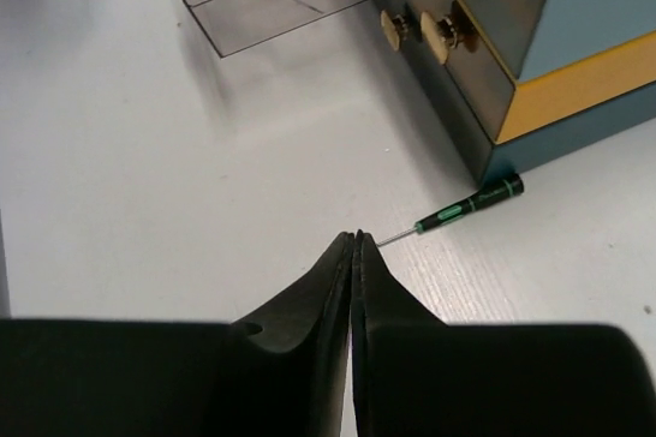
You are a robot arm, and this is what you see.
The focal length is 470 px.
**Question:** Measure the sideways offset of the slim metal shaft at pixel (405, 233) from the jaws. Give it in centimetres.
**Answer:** 3 right

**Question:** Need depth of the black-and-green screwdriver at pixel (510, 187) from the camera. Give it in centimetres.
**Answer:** 40

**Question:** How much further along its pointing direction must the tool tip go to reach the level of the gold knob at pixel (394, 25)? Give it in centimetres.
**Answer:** 30

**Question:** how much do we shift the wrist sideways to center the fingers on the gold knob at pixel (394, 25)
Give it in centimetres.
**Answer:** 2 right

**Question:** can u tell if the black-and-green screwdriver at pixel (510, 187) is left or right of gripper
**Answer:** right

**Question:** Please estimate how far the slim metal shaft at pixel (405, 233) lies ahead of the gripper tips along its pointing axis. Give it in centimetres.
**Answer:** 15

